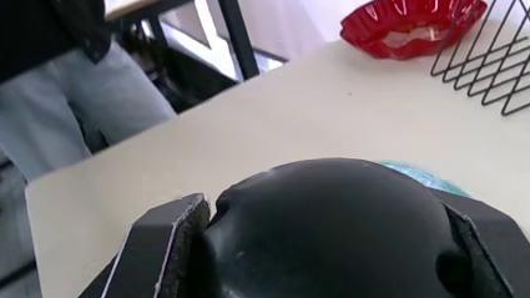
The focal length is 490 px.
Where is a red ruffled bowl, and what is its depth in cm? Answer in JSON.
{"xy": [407, 24], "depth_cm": 87.3}
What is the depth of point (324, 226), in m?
0.071
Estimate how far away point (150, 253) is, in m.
0.072
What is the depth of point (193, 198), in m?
0.086
